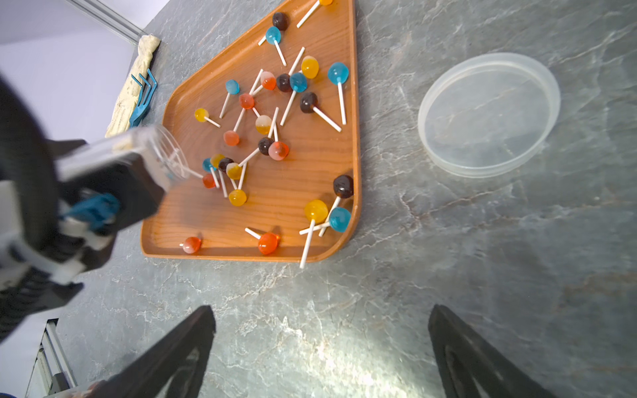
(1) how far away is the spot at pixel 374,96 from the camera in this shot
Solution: 15.3cm
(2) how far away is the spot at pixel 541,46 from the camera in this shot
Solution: 10.8cm
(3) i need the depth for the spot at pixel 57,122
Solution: 52.3cm
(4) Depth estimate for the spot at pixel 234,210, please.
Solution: 20.9cm
